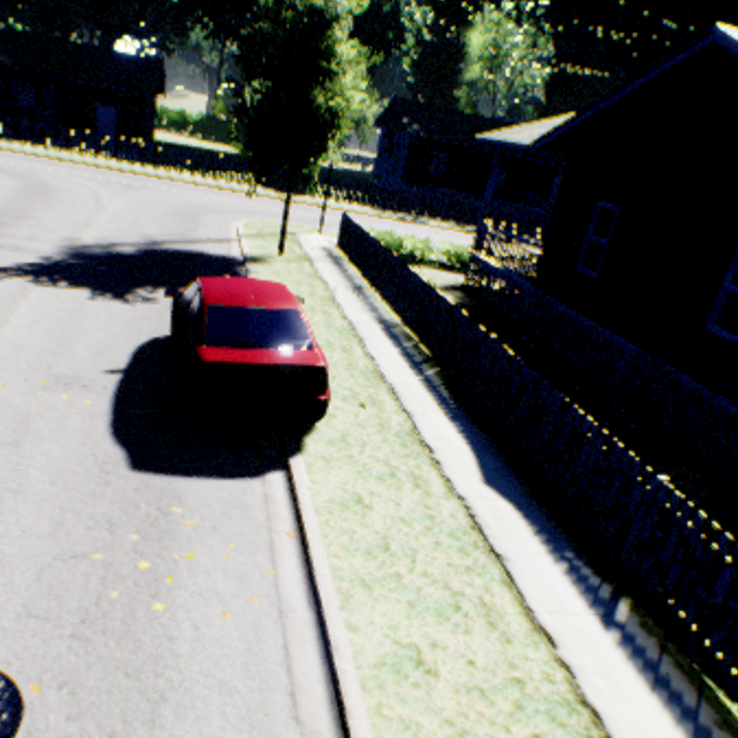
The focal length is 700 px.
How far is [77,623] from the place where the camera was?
540 cm

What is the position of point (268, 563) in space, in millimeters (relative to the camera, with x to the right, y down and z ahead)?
(-1008, 1960, 6744)

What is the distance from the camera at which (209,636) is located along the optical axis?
5583 mm

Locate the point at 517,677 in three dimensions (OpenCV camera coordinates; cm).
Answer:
(126, 264, 571)

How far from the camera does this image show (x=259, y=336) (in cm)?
924

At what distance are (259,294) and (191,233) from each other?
1430 cm

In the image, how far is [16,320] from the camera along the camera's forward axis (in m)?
12.0

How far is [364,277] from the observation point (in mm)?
21328

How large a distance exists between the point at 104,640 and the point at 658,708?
464 centimetres

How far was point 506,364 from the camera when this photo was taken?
1139cm

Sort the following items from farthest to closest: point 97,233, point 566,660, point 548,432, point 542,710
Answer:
point 97,233 > point 548,432 > point 566,660 > point 542,710

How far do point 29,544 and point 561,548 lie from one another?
18.7 feet

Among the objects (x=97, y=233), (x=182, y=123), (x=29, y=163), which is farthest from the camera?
(x=182, y=123)

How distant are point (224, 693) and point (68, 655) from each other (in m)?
1.23

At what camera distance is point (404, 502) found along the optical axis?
831cm

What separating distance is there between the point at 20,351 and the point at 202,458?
413 centimetres

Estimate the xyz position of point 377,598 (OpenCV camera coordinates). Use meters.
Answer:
(0.08, 2.18, 6.37)

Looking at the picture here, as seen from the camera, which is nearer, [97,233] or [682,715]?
[682,715]

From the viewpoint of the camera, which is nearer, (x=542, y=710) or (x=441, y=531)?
(x=542, y=710)

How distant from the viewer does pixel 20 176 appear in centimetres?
2735

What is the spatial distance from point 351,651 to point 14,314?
31.5 feet

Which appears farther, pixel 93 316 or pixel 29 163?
pixel 29 163

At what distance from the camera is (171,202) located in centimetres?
2869
